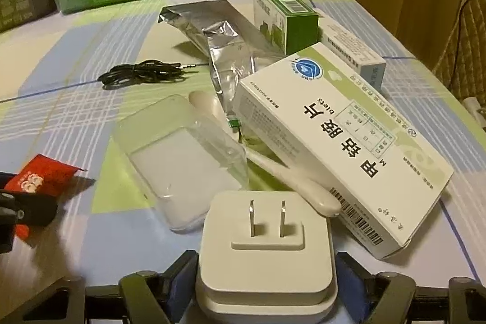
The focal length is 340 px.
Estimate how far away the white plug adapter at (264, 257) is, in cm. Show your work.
Actual span ~ 5.2 cm
Endpoints: (199, 257), (333, 259)
Span in the image = sqrt((333 - 199)**2 + (259 - 257)**2) = 134 px
Depth = focal length * actual span / span in the image = 340 * 5.2 / 134 = 13.2 cm
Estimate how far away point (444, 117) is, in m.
0.267
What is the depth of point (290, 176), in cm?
17.7
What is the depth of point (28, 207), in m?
0.159
